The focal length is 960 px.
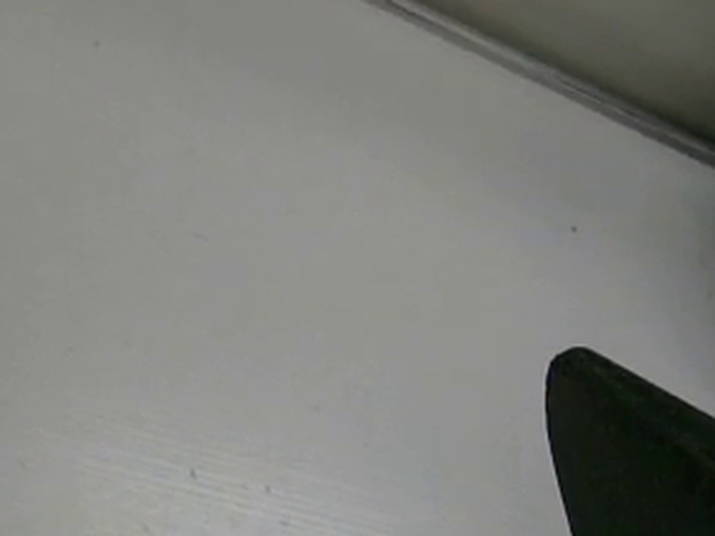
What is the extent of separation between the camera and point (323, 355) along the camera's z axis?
0.581m

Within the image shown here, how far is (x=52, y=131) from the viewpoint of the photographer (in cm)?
55.9

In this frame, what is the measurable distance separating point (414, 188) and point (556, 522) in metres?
0.244

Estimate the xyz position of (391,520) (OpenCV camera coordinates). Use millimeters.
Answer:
(19, 144, 552)

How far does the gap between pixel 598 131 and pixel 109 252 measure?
0.463 meters

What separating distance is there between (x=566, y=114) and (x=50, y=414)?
20.26 inches

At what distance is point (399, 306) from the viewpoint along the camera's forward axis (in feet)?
2.064

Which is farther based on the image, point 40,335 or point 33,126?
point 33,126

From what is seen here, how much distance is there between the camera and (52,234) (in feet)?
1.732

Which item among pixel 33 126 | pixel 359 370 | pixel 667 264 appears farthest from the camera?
pixel 667 264

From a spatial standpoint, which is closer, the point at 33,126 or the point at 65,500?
the point at 65,500

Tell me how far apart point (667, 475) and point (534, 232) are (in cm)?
63.3

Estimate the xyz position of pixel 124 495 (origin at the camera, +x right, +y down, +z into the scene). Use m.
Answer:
(-0.119, 0.115, 0.481)

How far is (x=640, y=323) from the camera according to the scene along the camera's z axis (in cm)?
73.9

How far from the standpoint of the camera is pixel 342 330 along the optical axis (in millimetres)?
598

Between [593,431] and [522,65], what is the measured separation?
0.730 metres

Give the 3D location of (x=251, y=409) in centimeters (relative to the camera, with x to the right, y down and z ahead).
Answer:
(-6.0, 7.9, 54.0)

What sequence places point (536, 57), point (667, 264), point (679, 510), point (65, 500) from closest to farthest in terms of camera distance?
point (679, 510), point (65, 500), point (667, 264), point (536, 57)

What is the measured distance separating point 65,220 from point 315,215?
6.60 inches

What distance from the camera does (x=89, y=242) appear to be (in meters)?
0.537

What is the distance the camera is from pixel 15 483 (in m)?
0.457

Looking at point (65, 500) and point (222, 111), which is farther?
point (222, 111)

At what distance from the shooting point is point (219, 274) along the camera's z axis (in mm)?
571
